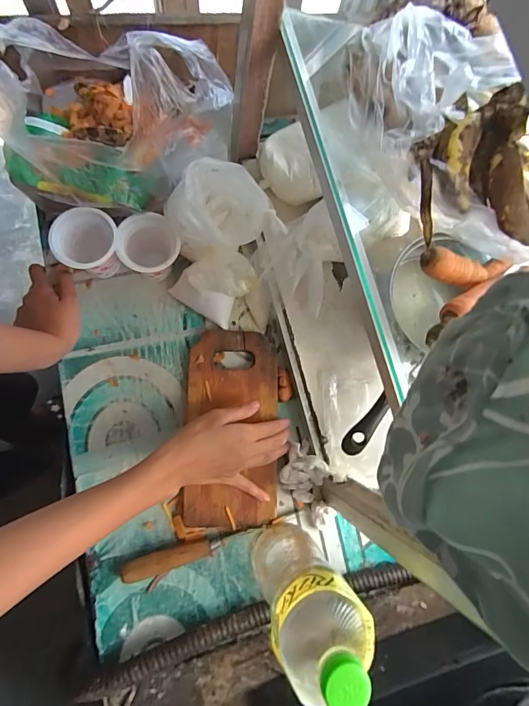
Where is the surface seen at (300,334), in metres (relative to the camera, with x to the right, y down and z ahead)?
(0.046, -0.026, 0.514)

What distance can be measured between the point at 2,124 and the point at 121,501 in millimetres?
361

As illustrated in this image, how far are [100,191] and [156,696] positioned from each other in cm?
54.4

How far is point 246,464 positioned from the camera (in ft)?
1.516

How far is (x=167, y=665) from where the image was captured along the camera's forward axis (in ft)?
1.500

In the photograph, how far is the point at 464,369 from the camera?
118mm

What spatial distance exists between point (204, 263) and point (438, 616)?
0.516 meters

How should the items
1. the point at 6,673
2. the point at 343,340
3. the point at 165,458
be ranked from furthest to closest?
1. the point at 6,673
2. the point at 343,340
3. the point at 165,458

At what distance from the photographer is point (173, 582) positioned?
0.492m

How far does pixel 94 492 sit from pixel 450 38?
19.76 inches

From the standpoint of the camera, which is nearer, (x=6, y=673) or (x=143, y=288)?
(x=143, y=288)

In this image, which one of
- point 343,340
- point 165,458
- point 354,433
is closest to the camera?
point 165,458

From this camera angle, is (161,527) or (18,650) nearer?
(161,527)

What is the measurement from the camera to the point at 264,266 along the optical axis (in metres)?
0.497

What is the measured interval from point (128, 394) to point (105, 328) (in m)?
0.089

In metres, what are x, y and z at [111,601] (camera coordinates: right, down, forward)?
(-0.172, 0.276, 0.478)

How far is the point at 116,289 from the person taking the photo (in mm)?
523

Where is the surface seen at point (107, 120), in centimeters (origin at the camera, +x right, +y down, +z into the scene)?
(-17.1, -25.4, 42.2)

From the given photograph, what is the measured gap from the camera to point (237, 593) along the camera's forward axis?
1.637 feet

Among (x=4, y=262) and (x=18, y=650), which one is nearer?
(x=18, y=650)

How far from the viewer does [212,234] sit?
0.418m

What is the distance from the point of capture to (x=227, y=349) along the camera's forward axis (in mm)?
522

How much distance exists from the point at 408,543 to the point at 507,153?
33.0cm
